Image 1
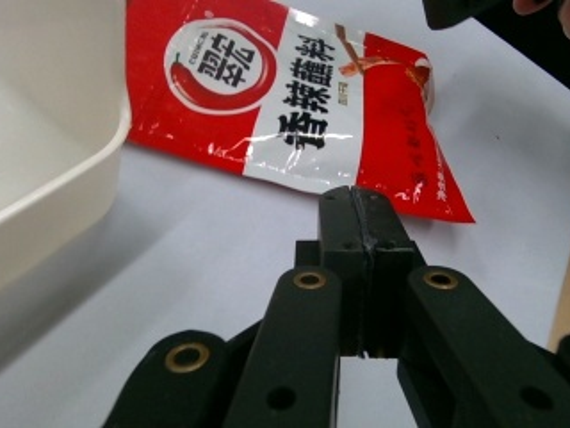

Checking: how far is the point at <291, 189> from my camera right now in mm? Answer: About 201 millimetres
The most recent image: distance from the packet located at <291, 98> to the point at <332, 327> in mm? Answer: About 188 millimetres
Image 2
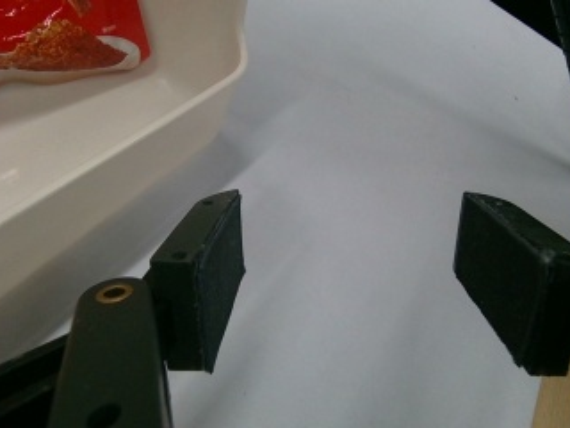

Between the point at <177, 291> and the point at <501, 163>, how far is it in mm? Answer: About 262 millimetres
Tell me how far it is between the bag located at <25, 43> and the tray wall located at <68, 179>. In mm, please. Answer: About 92 millimetres
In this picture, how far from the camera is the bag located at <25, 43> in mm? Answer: About 169 millimetres
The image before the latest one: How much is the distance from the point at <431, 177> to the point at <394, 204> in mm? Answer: About 31 millimetres
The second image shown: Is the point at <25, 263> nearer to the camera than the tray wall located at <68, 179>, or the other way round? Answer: The tray wall located at <68, 179>
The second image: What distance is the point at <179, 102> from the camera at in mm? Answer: About 209 millimetres
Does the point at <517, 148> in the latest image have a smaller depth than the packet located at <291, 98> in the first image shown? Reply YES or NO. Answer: NO
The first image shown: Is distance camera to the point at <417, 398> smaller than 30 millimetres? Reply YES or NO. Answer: NO
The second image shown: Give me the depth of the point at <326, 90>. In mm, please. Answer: About 250 millimetres
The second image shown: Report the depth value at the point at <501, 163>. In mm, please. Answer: About 263 millimetres
